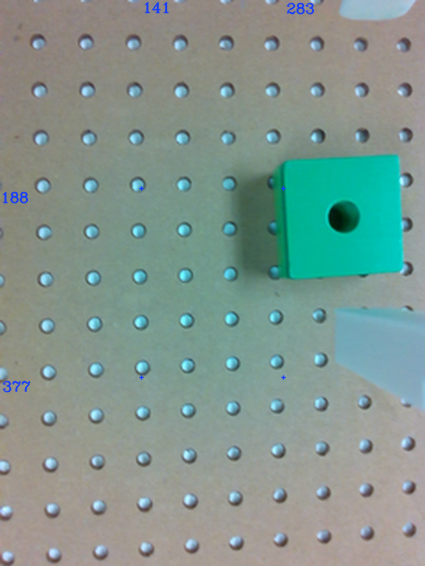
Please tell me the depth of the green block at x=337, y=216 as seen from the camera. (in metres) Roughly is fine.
Depth: 0.29 meters.
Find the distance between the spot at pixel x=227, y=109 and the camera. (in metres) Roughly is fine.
I'd estimate 0.30 meters.
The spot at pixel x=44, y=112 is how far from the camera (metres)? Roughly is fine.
Close to 0.29 meters.
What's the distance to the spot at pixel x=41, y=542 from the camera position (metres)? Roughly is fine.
Around 0.30 meters.
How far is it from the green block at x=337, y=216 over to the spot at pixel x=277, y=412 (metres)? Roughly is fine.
Roughly 0.11 meters.
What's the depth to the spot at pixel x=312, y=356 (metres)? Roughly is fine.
About 0.31 meters from the camera.
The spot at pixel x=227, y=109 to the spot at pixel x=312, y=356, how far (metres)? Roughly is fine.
approx 0.15 meters
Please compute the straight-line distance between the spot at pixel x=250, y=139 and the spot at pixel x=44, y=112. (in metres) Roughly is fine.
Best guess: 0.11 meters.
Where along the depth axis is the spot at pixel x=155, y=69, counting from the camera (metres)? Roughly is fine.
Estimated at 0.29 meters.
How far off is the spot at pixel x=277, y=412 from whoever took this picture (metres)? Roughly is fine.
Estimated at 0.31 meters.
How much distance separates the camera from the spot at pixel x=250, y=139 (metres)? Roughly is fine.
I'd estimate 0.30 meters.
